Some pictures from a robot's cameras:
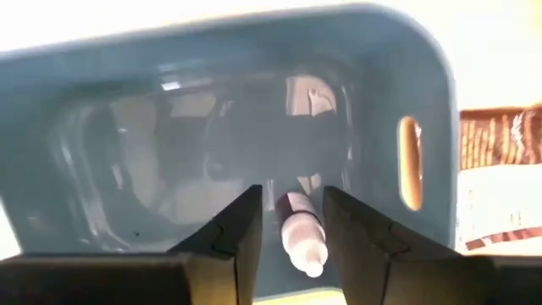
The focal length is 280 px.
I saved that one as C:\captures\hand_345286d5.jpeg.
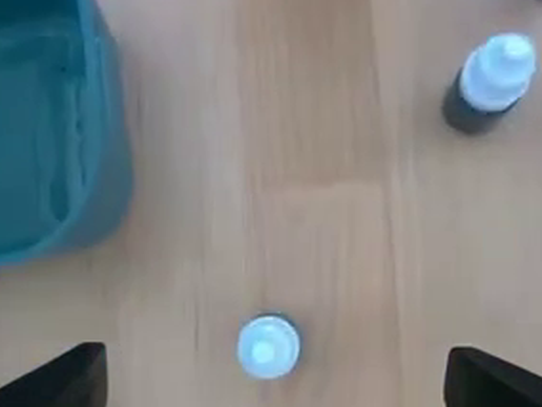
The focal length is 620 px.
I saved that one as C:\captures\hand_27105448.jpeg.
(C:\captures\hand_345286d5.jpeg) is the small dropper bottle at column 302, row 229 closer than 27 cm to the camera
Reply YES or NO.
YES
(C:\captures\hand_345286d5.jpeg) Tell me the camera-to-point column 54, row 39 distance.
Maybe 12 cm.
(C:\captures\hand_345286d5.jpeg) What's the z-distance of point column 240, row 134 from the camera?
Maybe 13 cm.
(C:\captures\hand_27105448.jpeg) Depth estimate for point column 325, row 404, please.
That's 20 cm.
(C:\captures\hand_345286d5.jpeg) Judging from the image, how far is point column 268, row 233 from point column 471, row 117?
Estimated: 12 cm.
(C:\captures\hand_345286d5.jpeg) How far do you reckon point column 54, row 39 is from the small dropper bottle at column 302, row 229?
I get 13 cm.
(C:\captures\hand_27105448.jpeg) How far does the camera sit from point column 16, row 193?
It's about 22 cm away.
